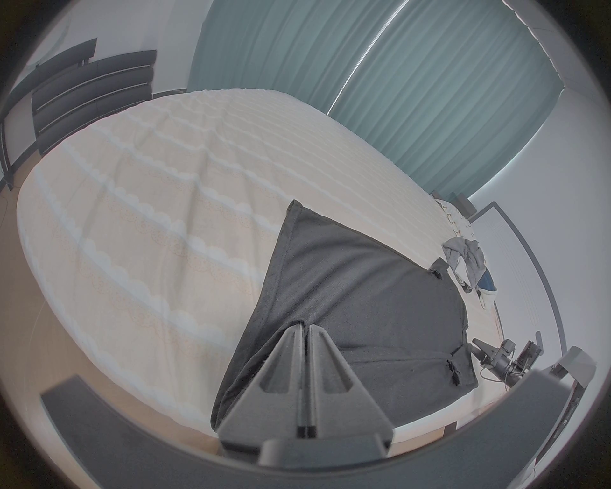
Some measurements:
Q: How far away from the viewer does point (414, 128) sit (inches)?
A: about 42.6 inches
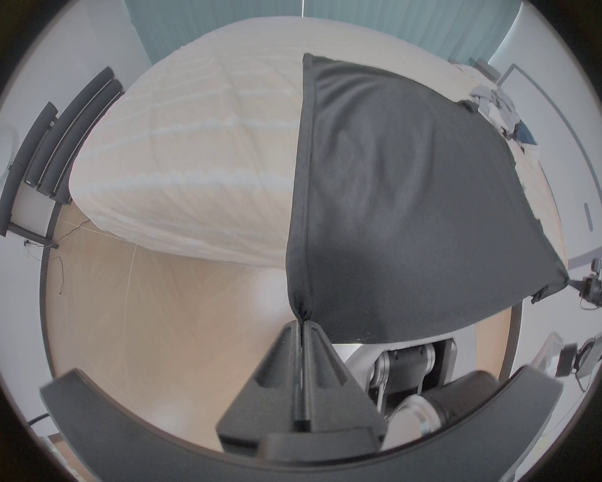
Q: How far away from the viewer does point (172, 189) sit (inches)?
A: about 5.8 inches
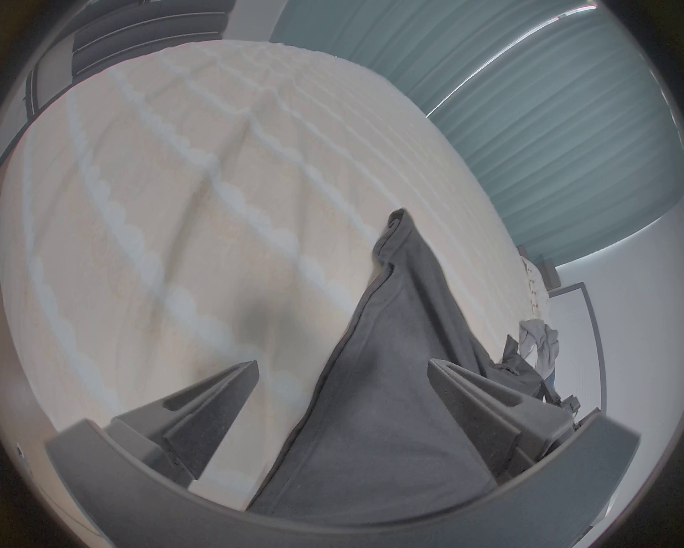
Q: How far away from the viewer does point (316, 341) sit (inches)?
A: about 4.9 inches
